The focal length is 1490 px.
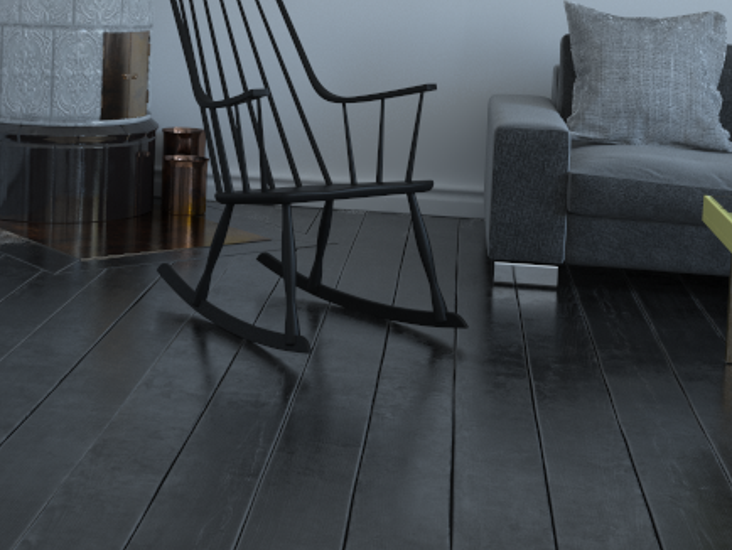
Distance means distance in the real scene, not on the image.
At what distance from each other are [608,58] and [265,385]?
2.05m

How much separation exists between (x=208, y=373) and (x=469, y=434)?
25.5 inches

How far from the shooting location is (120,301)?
408cm

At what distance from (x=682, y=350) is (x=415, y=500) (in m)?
1.39

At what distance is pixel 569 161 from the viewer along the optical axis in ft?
14.7

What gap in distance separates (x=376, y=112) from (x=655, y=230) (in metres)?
1.47

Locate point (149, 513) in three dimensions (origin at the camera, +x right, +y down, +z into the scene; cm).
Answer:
(-38, 41, 262)

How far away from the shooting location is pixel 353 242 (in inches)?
201

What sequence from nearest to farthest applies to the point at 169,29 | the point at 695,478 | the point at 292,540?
the point at 292,540 → the point at 695,478 → the point at 169,29

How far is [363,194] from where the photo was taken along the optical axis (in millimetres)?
3714

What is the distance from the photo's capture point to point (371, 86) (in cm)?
561

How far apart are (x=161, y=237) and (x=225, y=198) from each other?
1.21m

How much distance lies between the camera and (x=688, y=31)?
4.97 meters

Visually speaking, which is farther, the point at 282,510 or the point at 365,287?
the point at 365,287

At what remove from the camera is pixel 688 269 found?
4.51m

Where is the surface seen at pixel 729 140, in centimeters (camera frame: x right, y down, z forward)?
(122, -46, 512)

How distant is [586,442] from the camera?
3.17 m

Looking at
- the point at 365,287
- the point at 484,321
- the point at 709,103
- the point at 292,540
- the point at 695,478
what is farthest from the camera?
the point at 709,103

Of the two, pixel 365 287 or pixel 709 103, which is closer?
pixel 365 287

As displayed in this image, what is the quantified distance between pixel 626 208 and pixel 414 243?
903 millimetres

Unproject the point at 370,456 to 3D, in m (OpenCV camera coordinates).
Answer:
(0.00, 0.35, 3.00)

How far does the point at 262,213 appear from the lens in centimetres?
553

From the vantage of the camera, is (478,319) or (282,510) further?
(478,319)
